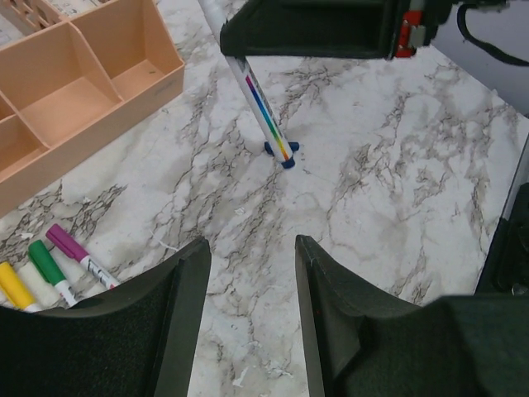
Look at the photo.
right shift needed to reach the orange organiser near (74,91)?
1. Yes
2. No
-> 2. No
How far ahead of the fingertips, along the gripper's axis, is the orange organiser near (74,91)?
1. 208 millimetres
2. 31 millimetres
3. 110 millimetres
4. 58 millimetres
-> 1. 208 millimetres
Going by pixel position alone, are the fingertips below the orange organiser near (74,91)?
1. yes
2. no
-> 1. yes
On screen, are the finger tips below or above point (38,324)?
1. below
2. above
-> 2. above
